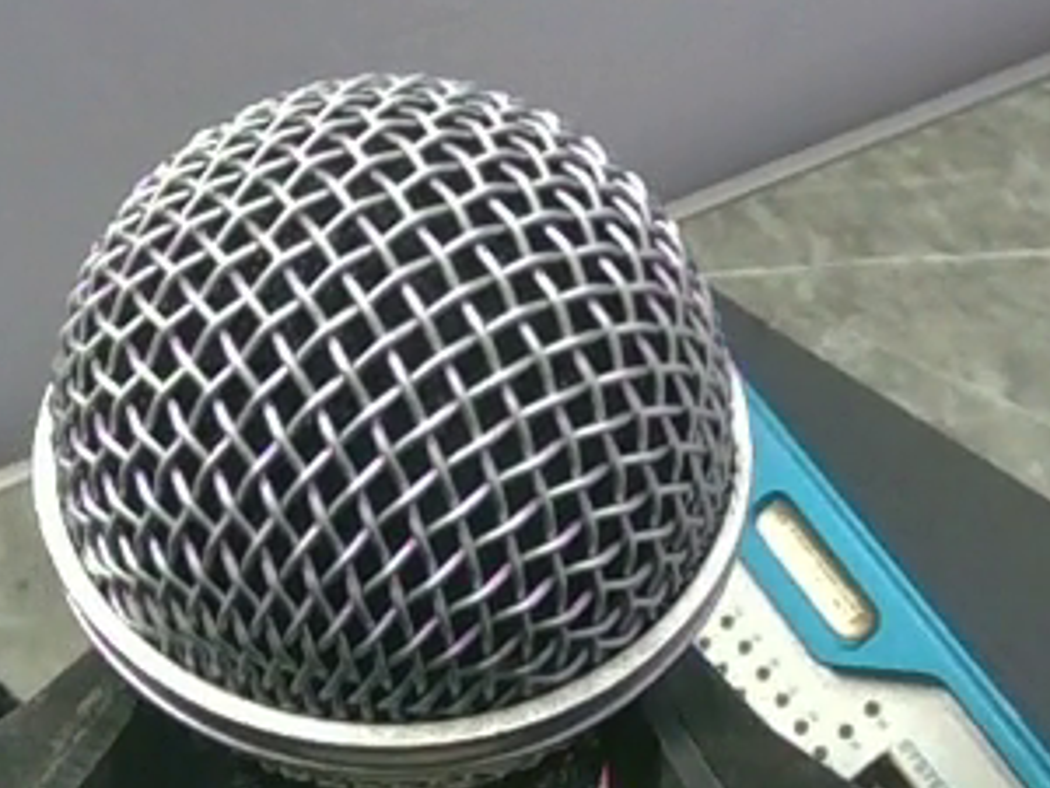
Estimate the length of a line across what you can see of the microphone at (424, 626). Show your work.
Real size: about 4.4 cm
Opposite edges: (196, 730), (747, 480)
Size in the image = sqrt((747 - 196)^2 + (730 - 480)^2) = 605 px
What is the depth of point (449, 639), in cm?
10.2
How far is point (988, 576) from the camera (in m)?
0.244
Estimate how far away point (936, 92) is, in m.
0.682
